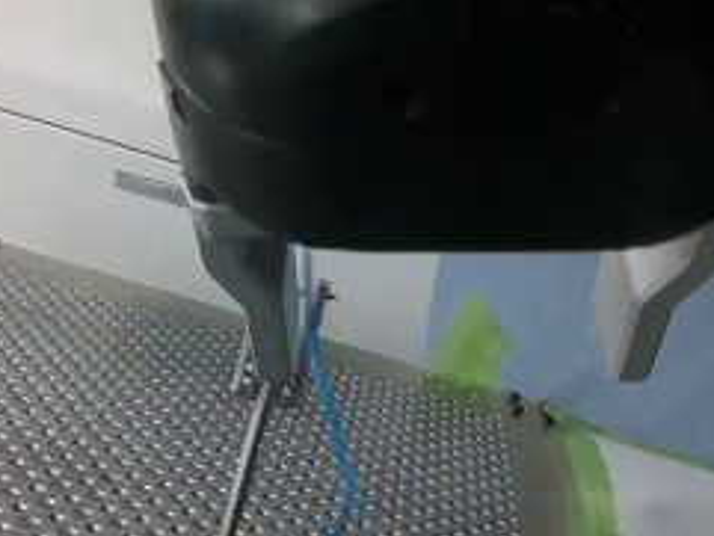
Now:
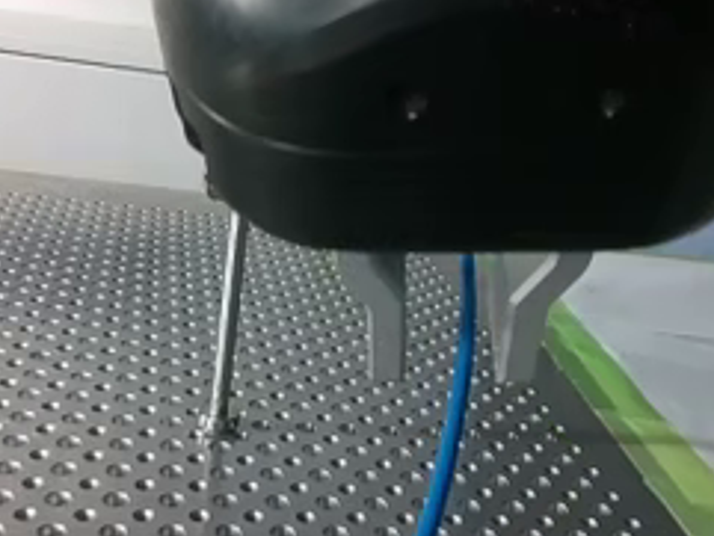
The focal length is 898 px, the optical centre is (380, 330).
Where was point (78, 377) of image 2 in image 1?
[127, 505]
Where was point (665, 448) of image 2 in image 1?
out of view
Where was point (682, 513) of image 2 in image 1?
out of view
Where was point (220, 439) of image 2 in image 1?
out of view
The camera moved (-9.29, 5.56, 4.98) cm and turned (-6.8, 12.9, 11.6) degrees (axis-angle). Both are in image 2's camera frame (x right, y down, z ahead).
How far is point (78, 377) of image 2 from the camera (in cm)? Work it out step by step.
Same point in image 1: (127, 505)
Lens distortion: small
With the camera's turn undone = (127, 505) rotated by (6.8, -12.9, -11.6) degrees = (-67, 479)
Disparity in x = -67 − 78 = -145 px
Pixels from centre = -67 − 380 = -447 px
Depth = (focal length × move right − pixels from centre × move ahead) / disparity = (898 × (-9.29) − (-447) × 4.98) / (-145) = (-8342.42 − (-2226.06)) / (-145) = -6116.36 / (-145) = 42.2 cm
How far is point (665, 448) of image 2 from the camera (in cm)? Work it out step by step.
Same point in image 1: out of view, so can't triangulate
Estimated depth ≈ 45.1 cm
